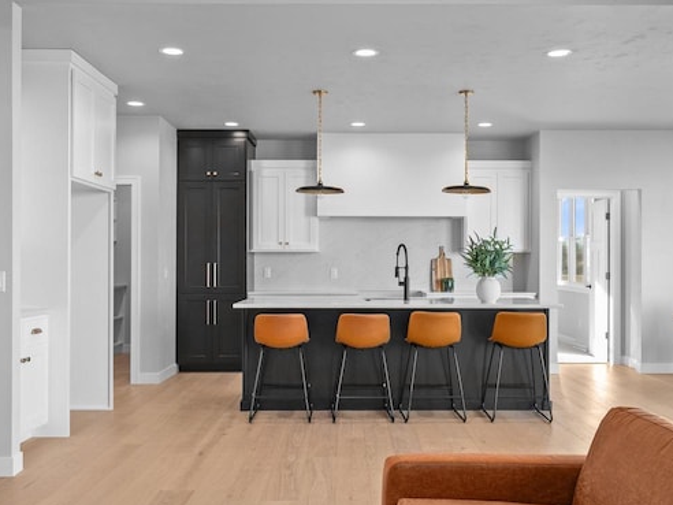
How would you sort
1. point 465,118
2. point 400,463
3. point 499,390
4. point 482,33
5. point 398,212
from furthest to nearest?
point 398,212 > point 465,118 > point 499,390 > point 482,33 > point 400,463

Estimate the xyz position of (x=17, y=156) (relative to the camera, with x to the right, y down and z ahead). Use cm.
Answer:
(-186, -56, 404)

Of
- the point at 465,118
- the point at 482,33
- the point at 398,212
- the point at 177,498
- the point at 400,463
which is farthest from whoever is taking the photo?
the point at 398,212

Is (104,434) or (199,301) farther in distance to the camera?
(199,301)

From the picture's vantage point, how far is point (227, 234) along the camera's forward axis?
7794mm

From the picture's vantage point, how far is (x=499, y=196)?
8104 mm

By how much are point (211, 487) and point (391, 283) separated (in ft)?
16.1

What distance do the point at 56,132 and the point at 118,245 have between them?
5.37m

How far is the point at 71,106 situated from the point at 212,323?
3.32 meters

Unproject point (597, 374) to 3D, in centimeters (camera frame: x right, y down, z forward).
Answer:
(293, 137, 758)

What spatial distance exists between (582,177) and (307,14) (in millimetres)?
4750

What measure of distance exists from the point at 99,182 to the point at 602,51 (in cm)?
394

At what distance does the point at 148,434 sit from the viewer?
4.97 meters

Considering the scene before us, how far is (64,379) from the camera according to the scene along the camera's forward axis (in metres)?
4.97

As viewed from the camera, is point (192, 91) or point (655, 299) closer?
point (192, 91)

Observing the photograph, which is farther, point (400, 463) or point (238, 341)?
point (238, 341)

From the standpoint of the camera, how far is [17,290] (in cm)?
403

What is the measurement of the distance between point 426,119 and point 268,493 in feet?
15.4

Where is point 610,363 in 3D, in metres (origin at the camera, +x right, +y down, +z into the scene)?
(3.37, 1.36, 8.30)

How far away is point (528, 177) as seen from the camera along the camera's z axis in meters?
8.14

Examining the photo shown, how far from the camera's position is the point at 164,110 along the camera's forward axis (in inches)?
269

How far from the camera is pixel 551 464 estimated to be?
207 centimetres

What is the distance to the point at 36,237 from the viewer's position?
16.2 feet
